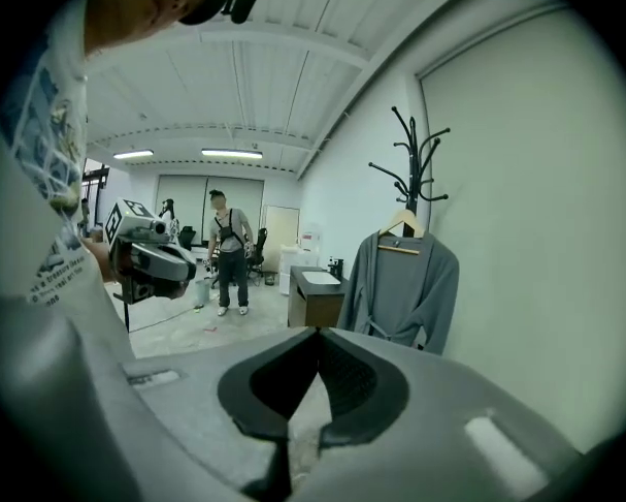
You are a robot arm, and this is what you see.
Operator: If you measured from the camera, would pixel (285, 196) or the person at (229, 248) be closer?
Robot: the person at (229, 248)
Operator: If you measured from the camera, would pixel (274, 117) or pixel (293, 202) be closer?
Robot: pixel (274, 117)
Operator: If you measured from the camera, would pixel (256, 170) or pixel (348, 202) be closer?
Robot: pixel (348, 202)
